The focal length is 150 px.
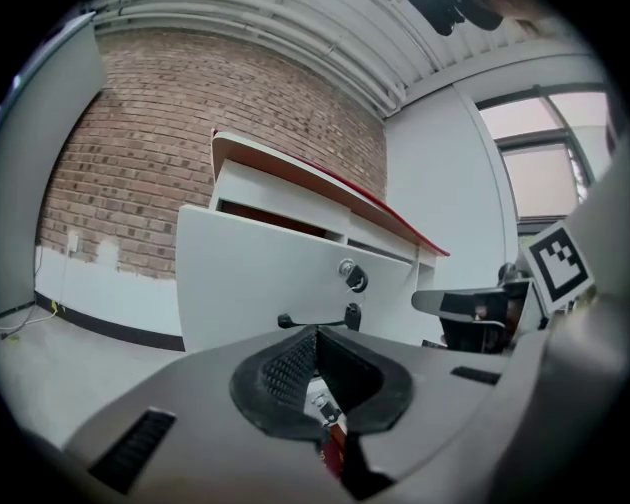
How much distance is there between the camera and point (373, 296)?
0.677 ft

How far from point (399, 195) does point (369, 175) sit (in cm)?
37.9

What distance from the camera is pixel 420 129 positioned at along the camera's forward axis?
47.13 inches

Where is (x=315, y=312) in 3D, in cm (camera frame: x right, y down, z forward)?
(0.1, 6.7, 16.0)

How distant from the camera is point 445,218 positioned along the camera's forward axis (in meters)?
1.002

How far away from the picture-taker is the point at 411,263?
68.8cm

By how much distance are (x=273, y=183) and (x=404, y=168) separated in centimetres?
168.4

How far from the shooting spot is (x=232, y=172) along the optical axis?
24.5 centimetres

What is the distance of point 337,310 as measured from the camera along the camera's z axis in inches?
6.89

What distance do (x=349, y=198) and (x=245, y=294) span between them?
31.8 centimetres

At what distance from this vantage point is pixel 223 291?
0.112m

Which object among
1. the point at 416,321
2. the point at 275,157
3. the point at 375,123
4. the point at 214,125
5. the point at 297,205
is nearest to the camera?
the point at 275,157

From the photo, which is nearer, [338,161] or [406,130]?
[338,161]

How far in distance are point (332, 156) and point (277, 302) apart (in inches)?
50.86

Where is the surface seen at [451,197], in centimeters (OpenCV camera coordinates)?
(113.4, -45.2, 96.4)

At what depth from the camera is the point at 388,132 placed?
5.140 ft

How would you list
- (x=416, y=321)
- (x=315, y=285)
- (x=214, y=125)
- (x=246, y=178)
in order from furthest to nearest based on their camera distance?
1. (x=416, y=321)
2. (x=214, y=125)
3. (x=246, y=178)
4. (x=315, y=285)

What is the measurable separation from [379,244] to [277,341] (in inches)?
19.57

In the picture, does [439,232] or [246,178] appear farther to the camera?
[439,232]

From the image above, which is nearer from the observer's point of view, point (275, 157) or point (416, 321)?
point (275, 157)

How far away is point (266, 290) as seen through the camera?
0.127m

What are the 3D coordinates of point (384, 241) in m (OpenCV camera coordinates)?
(0.252, -0.038, 0.519)

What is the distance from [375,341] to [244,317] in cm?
11.3
